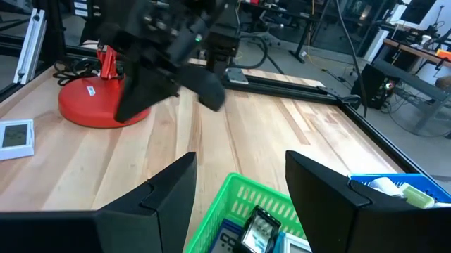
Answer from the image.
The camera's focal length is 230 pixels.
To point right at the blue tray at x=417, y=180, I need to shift 28.2 cm to the right and 14.6 cm down.
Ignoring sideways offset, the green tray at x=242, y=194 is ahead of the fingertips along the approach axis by 12.4 cm.
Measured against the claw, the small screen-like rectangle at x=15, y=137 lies left.
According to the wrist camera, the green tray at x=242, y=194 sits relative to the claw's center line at 11.3 cm down.
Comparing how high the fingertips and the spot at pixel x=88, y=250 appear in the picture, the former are higher.
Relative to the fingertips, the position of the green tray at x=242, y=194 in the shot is lower.
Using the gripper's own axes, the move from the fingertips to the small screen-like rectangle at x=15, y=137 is 27.8 cm to the left, 6.2 cm down and 16.9 cm forward.
